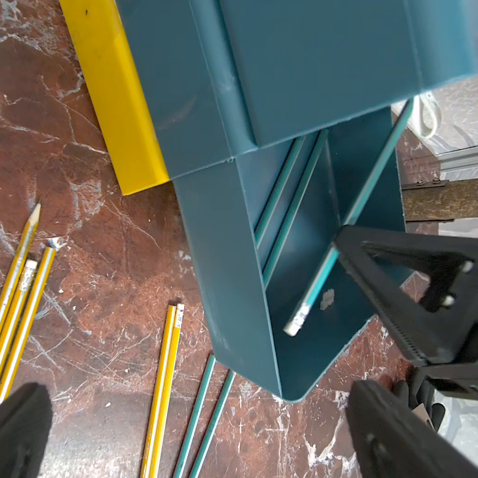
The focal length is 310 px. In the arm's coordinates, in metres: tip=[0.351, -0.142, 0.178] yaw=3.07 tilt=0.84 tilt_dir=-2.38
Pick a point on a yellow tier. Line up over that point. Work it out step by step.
Yellow tier: at (111, 80)
Where the gripper would land: (62, 319)
Error right in the picture ≈ 0.010 m
Error up in the picture ≈ 0.150 m
Picture right, in the arm's axes = (cos(yaw), sin(yaw)) = (cos(3.07), sin(3.07)) = (-0.997, 0.072)
Picture up, in the arm's axes = (-sin(yaw), cos(yaw)) = (-0.072, -0.997)
Move = error right × picture right + error up × picture up = 0.010 × (-0.997, 0.072) + 0.150 × (-0.072, -0.997) = (-0.021, -0.149) m
Target = tip + move = (0.351, -0.142) + (-0.021, -0.149) = (0.330, -0.291) m
Distance to move = √((-0.021)² + (-0.149)²) = 0.150 m
Lined up already (within 0.02 m)? 0.150 ≥ 0.02, so no
